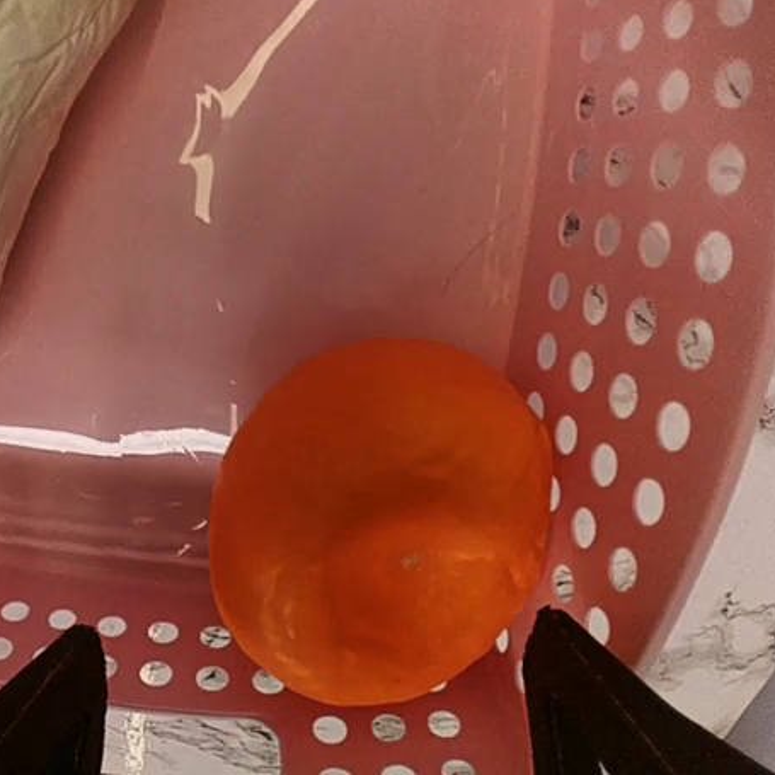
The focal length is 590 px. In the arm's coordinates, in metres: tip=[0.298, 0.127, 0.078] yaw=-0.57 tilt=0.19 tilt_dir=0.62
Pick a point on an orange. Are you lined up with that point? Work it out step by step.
Orange: at (380, 523)
Spot straight below the gripper: (304, 615)
Offset right in the image ≈ 0.014 m
Offset up in the image ≈ 0.019 m
Image right, in the arm's axes = (cos(yaw), sin(yaw)) = (cos(-0.57), sin(-0.57)) = (0.842, -0.540)
Image up, in the arm's axes = (-sin(yaw), cos(yaw)) = (0.540, 0.842)
Move = offset right * image right + offset up * image up = 0.014 * (0.842, -0.540) + 0.019 * (0.540, 0.842) = (0.022, 0.008) m
New position = tip + move = (0.298, 0.127) + (0.022, 0.008) = (0.320, 0.135) m
Distance to move = sqrt(0.022^2 + 0.008^2) = 0.023 m
Lined up (within 0.02 m)? 0.023 >= 0.02, so no
